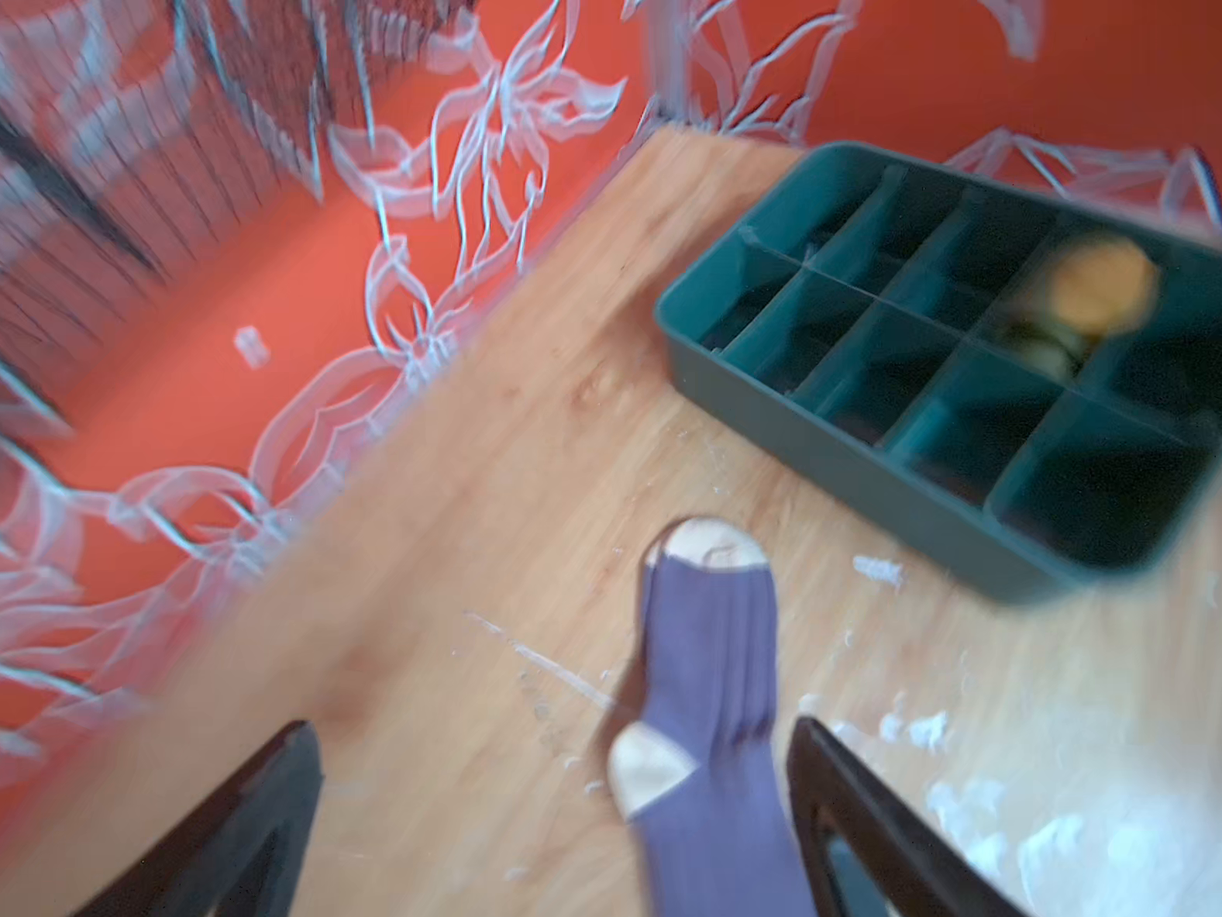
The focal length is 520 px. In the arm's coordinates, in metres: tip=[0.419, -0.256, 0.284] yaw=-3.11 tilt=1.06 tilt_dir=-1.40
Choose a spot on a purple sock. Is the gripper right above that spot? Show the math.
Purple sock: at (694, 786)
Going straight down, the gripper lands at: (655, 792)
Offset right in the picture ≈ 0.023 m
Offset up in the picture ≈ 0.002 m
Picture right, in the arm's axes = (cos(yaw), sin(yaw)) = (cos(-3.11), sin(-3.11)) = (-1.000, -0.032)
Picture up, in the arm's axes = (-sin(yaw), cos(yaw)) = (0.032, -1.000)
Move = offset right × picture right + offset up × picture up = 0.023 × (-1.000, -0.032) + 0.002 × (0.032, -1.000) = (-0.023, -0.003) m
New position = tip + move = (0.419, -0.256) + (-0.023, -0.003) = (0.396, -0.259) m
Length of the move = √((-0.023)² + (-0.003)²) = 0.023 m
Lined up (within 0.02 m)? 0.023 ≥ 0.02, so no
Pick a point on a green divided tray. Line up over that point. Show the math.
Green divided tray: at (1041, 453)
Going straight down, the gripper lands at: (655, 792)
Offset right in the picture ≈ 0.269 m
Offset up in the picture ≈ 0.170 m
Picture right, in the arm's axes = (cos(yaw), sin(yaw)) = (cos(-3.11), sin(-3.11)) = (-1.000, -0.032)
Picture up, in the arm's axes = (-sin(yaw), cos(yaw)) = (0.032, -1.000)
Move = offset right × picture right + offset up × picture up = 0.269 × (-1.000, -0.032) + 0.170 × (0.032, -1.000) = (-0.264, -0.179) m
New position = tip + move = (0.419, -0.256) + (-0.264, -0.179) = (0.155, -0.435) m
Length of the move = √((-0.264)² + (-0.179)²) = 0.319 m
Lined up before the move (within 0.02 m)? 0.319 ≥ 0.02, so no
